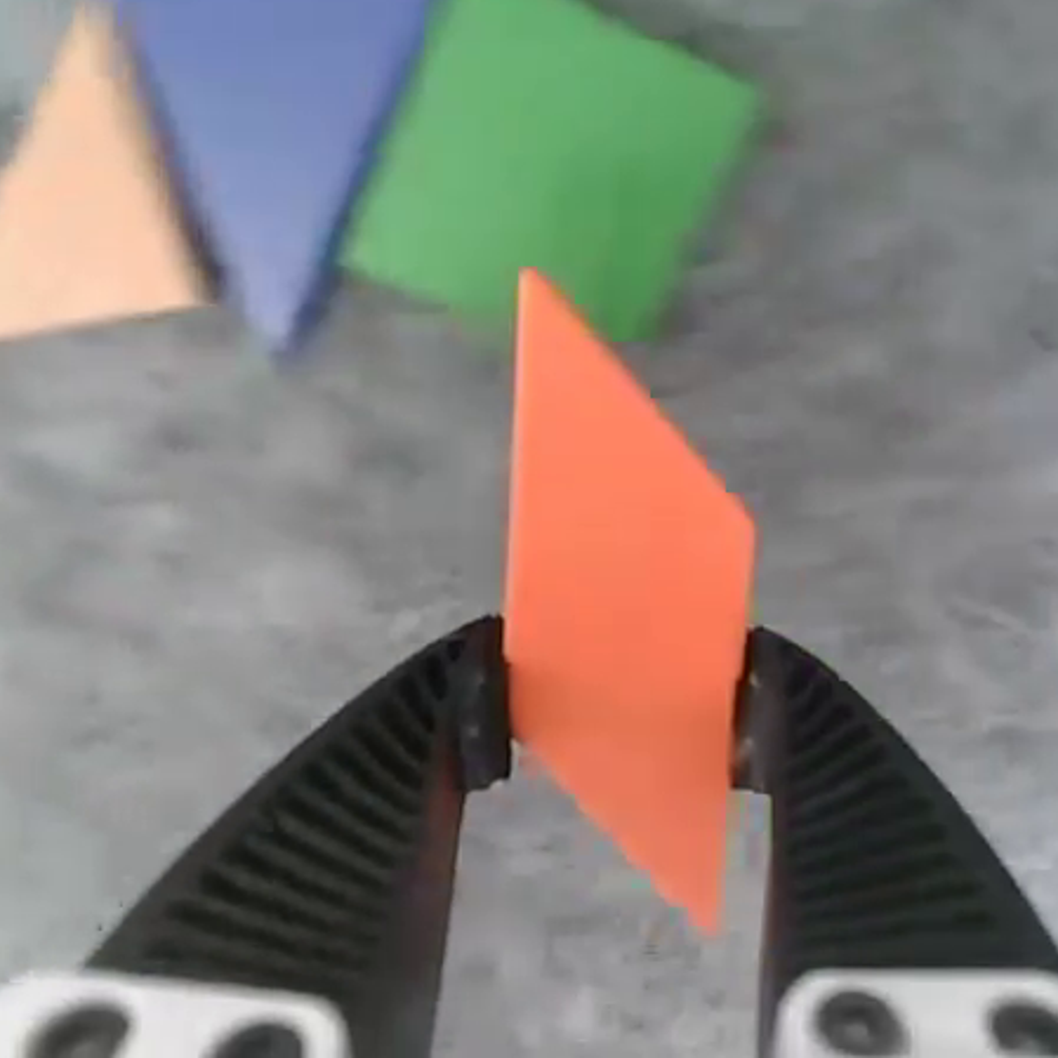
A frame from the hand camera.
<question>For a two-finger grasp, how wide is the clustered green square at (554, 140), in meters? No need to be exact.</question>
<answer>0.04 m</answer>
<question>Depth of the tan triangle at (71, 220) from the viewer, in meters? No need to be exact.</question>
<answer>0.13 m</answer>
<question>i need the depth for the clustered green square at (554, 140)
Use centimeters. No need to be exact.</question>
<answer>12 cm</answer>
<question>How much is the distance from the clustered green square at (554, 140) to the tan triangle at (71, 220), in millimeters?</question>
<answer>59 mm</answer>
